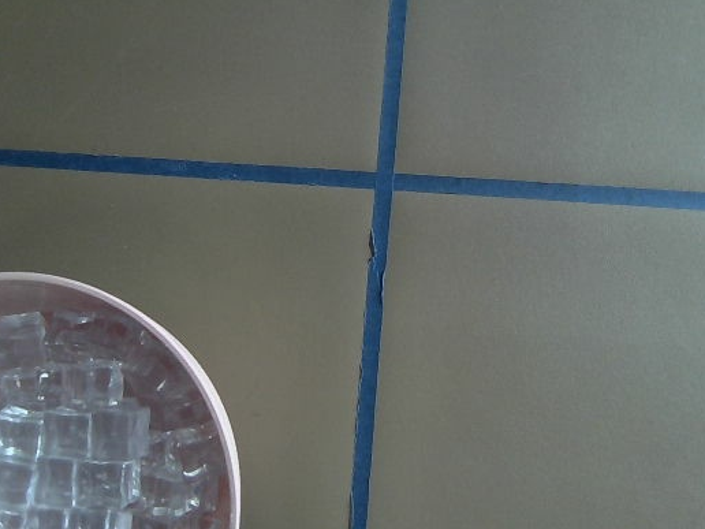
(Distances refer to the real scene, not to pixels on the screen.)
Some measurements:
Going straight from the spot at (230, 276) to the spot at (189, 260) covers 0.03 m.
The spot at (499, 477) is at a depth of 0.36 m.
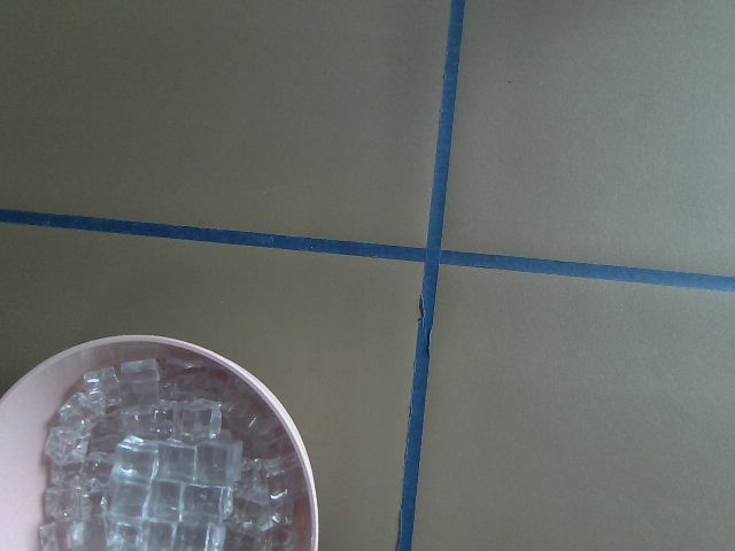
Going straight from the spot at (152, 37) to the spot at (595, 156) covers 0.34 m.
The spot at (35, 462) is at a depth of 0.34 m.
